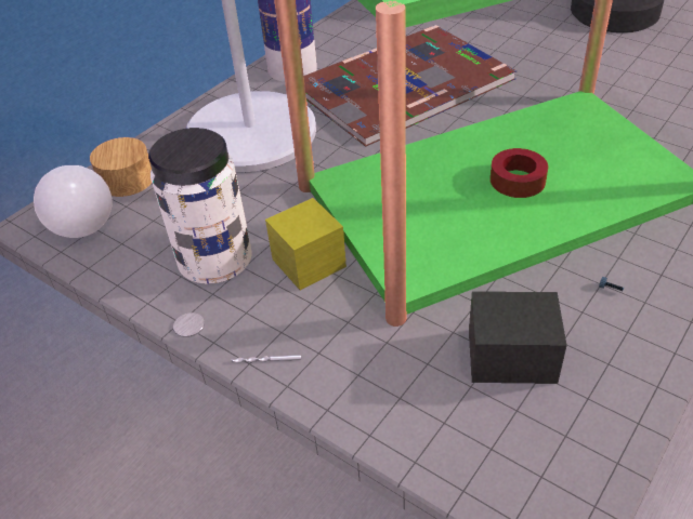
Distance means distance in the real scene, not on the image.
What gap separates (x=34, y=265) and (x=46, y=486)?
0.888m

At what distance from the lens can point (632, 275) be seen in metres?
0.631

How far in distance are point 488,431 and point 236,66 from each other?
44.4 centimetres

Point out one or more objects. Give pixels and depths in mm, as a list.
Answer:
- cylinder [122,165]: 731 mm
- jar [200,204]: 586 mm
- ball [73,201]: 663 mm

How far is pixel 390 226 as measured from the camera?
530 millimetres

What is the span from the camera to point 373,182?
0.721 m

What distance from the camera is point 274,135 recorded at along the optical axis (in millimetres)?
788

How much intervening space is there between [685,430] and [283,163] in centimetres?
106.7

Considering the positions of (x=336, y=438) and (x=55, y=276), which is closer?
(x=336, y=438)

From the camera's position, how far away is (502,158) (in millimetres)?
706

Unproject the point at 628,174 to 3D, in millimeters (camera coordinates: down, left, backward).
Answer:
(-83, -274, -707)

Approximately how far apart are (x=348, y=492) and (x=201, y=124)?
2.695 feet

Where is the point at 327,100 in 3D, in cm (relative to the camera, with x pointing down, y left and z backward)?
(-18.1, 2.1, -83.9)

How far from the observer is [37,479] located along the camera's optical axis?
143.6 cm

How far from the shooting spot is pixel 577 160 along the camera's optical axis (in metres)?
0.728

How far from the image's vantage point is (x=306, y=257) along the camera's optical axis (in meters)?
0.622

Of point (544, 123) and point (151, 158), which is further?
point (544, 123)
